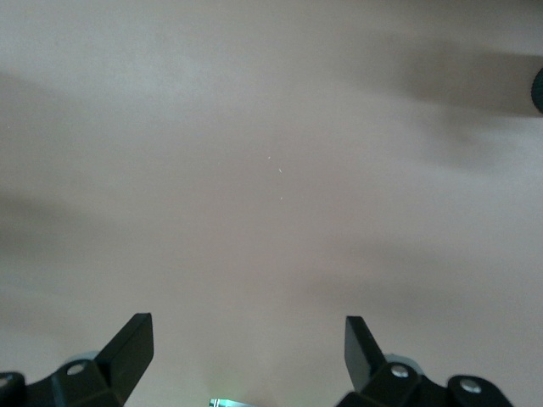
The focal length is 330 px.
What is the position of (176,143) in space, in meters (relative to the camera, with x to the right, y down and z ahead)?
(-0.172, -0.109, 0.584)

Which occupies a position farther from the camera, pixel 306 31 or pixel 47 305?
pixel 47 305

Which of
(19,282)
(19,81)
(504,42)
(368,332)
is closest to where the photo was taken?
(368,332)

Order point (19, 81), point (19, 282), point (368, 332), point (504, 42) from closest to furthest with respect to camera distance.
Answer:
point (368, 332) < point (504, 42) < point (19, 81) < point (19, 282)

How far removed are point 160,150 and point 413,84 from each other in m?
0.45

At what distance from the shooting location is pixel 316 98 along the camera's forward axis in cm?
55.9

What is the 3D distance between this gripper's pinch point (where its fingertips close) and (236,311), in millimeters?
504

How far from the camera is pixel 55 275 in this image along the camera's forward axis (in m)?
0.64

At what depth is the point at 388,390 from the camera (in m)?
0.10

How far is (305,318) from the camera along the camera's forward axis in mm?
638

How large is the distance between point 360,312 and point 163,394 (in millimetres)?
447

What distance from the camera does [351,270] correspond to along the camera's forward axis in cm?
61.5

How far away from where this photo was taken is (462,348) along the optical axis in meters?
0.64

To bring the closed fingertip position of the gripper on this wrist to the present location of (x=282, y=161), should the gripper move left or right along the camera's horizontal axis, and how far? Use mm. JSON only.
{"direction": "right", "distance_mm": 27}

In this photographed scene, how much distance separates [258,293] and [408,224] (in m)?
0.31

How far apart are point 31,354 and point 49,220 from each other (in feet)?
0.98

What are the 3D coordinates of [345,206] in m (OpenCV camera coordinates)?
(0.130, 0.003, 0.592)

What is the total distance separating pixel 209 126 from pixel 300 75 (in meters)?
0.18

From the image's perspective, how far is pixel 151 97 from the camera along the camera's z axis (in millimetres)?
570

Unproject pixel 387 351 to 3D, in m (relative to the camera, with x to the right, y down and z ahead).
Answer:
(0.224, 0.290, 0.644)

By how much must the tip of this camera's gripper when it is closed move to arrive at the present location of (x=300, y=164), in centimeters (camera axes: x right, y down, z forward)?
(5.9, -13.0, 41.8)

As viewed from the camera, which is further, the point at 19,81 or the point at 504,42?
the point at 19,81

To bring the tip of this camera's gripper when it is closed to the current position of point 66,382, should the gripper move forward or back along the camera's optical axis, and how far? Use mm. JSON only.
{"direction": "back", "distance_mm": 61}

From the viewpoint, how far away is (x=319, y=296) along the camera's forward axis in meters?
0.63

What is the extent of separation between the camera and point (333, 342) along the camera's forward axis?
0.65 metres

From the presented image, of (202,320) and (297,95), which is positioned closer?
(297,95)

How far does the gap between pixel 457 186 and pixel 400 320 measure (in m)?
0.27
